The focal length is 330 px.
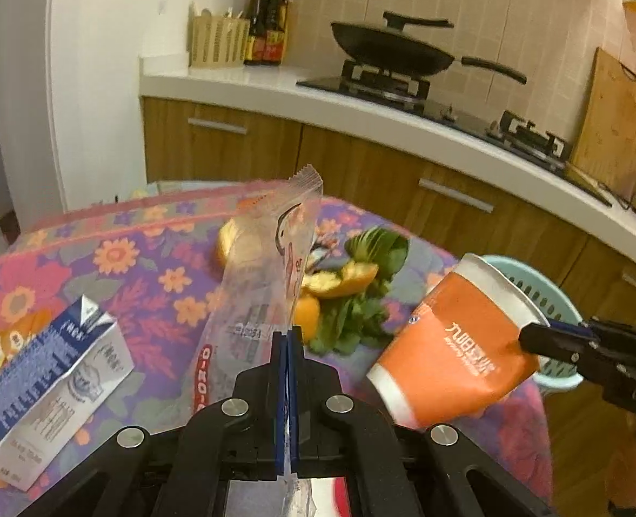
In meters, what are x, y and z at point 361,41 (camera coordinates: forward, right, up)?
(0.620, 0.106, 0.479)

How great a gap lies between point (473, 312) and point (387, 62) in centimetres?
66.5

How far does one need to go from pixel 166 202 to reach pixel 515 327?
38.4 centimetres

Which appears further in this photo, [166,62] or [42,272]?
[166,62]

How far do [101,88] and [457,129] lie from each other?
69.9 cm

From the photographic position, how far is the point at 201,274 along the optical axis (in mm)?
293

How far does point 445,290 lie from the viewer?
0.743ft

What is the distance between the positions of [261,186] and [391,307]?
0.24 m

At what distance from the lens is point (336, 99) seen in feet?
1.76

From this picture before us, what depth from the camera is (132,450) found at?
59 millimetres

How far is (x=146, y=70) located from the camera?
1.896ft

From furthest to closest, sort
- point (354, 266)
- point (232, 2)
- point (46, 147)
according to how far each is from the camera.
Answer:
point (232, 2) → point (46, 147) → point (354, 266)

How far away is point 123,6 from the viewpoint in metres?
0.43

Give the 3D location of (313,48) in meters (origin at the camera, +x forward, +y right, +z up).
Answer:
(0.970, 0.000, 0.713)

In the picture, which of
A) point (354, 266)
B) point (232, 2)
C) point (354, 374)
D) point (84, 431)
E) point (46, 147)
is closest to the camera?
point (84, 431)

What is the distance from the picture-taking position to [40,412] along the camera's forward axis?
0.394 feet

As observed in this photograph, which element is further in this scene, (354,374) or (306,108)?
(306,108)

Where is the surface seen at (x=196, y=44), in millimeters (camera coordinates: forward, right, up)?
(660, -288, 534)

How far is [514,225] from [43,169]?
0.92m

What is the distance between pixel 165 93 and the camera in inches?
23.48

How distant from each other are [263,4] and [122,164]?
0.66 metres

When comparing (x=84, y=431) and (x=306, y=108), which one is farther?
(x=306, y=108)

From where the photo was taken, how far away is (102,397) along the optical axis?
17.4 centimetres
